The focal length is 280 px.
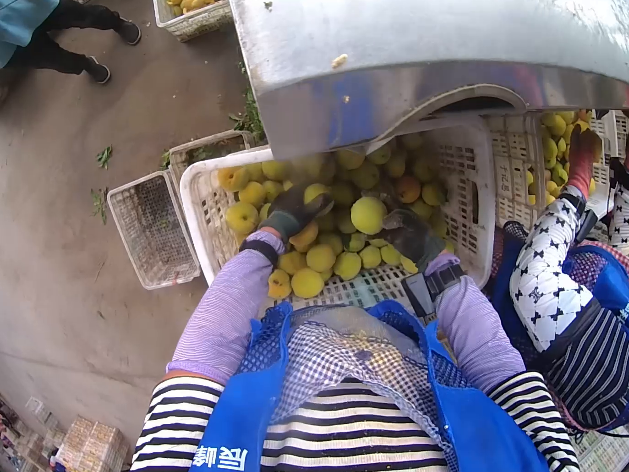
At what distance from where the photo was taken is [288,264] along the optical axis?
61.0 centimetres

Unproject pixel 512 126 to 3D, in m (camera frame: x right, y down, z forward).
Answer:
(0.473, -0.250, 0.505)

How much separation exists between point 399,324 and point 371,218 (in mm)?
177

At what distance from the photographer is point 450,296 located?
15.44 inches

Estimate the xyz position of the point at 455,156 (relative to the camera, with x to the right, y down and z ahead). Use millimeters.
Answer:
(300, -165, 523)

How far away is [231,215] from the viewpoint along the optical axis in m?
0.54

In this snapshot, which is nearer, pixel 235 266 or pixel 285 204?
pixel 235 266

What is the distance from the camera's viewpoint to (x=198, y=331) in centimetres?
29.7

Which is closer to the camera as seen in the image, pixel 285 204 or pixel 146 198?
pixel 285 204

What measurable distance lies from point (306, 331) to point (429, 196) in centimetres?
47.2

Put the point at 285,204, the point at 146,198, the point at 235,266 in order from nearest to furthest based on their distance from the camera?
the point at 235,266 → the point at 285,204 → the point at 146,198

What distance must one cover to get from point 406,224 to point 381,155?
22.2 cm

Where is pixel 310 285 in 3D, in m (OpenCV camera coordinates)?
(-0.008, 0.108, 0.601)

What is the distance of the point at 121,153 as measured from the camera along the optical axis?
4.127ft

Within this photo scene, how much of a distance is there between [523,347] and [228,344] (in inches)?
18.96

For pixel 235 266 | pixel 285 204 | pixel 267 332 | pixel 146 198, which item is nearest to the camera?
pixel 267 332

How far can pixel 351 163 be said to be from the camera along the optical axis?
1.871ft

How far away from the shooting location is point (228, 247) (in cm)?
54.3

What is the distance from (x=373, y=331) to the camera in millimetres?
279

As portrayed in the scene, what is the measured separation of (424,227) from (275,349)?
30.2cm

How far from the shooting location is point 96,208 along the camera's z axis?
131.3 cm

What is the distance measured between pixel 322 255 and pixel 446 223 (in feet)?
1.04
